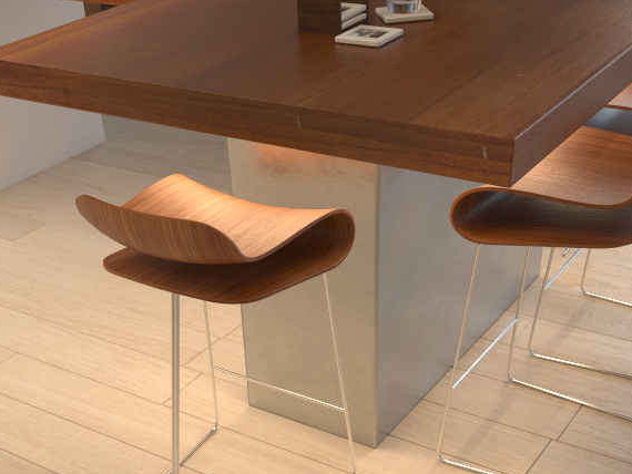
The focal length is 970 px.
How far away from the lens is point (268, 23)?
2.10 m

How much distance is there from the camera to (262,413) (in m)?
2.42

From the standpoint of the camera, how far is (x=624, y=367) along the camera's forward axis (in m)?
2.56

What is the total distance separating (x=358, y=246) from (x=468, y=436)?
1.91 feet

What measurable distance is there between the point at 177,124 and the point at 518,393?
1.19 meters

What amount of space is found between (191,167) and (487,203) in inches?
84.4

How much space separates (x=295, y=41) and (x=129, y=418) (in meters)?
1.03

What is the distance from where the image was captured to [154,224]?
163 centimetres

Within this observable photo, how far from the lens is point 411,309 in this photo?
2274 mm

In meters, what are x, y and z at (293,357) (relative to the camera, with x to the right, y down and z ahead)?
(-0.05, 0.28, 2.30)

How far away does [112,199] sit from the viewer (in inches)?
147

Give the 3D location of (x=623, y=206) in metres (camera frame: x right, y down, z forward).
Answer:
(0.54, -0.05, 1.79)

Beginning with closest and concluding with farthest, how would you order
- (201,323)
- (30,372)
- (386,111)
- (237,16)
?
(386,111), (237,16), (30,372), (201,323)

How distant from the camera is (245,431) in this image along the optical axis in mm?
2352

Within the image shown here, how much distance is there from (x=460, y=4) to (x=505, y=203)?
422mm

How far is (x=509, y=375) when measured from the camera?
2.52 metres

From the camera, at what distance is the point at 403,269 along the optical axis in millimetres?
2183

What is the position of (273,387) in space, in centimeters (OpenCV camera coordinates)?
(-10, 34, 218)

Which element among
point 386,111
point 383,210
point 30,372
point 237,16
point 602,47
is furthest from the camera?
point 30,372

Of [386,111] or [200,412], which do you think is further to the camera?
[200,412]

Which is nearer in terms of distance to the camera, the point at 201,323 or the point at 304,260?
the point at 304,260

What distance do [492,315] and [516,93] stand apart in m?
1.24

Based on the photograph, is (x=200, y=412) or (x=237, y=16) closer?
(x=237, y=16)
